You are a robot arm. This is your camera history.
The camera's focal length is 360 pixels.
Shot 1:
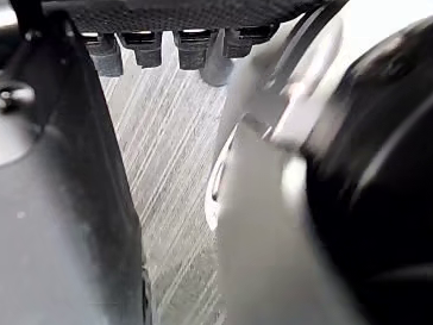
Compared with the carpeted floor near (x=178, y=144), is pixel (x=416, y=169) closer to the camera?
yep

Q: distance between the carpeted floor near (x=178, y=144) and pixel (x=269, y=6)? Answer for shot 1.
62.9 centimetres

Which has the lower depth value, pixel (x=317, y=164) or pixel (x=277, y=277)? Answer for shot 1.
pixel (x=277, y=277)

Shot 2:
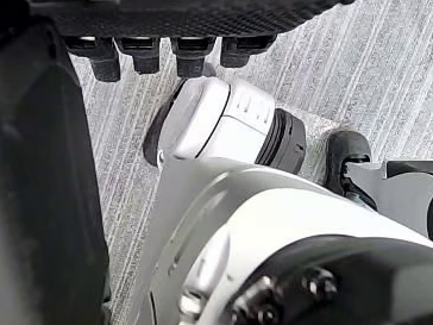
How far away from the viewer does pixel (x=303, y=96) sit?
66.8 centimetres

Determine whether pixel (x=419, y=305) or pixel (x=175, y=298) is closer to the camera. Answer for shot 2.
pixel (x=419, y=305)

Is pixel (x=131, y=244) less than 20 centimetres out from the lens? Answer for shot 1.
yep

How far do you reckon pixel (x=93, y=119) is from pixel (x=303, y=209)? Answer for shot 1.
5.3 centimetres

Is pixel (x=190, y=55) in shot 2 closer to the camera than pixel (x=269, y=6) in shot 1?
nope

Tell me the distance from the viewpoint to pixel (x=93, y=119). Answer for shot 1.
6.2 centimetres

